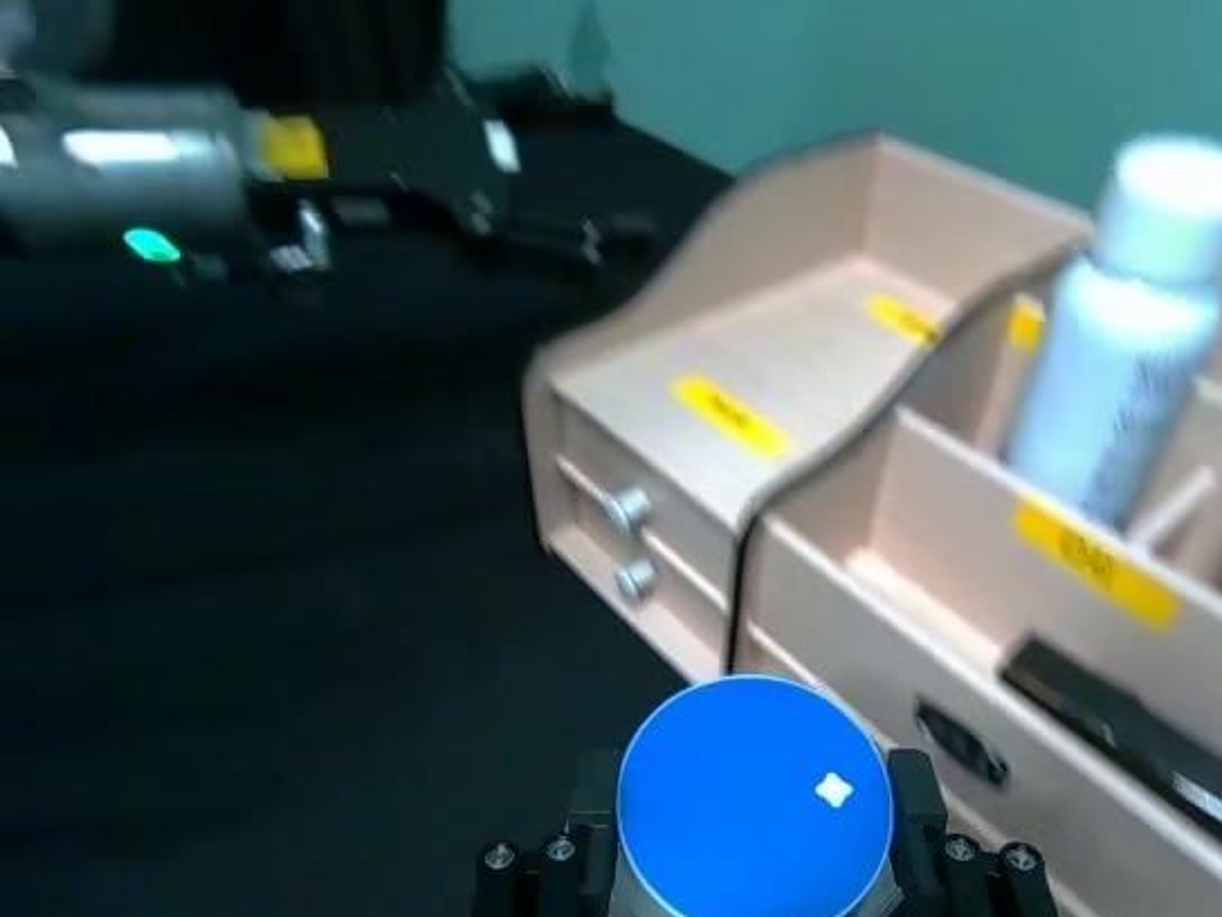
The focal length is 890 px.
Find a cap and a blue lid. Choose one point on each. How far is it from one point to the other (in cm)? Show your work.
Cap: at (1180, 207), depth ≈ 20.7 cm
Blue lid: at (755, 803), depth ≈ 15.3 cm
Gap across the image ≈ 15.9 cm
Depth gap = 20.7 - 15.3 = 5.4 cm
Distance = √(gap across the image² + depth gap²) = √(15.9² + 5.4²) = 16.8 cm
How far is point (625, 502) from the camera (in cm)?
30.9
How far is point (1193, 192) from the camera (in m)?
0.209
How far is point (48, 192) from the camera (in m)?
0.292
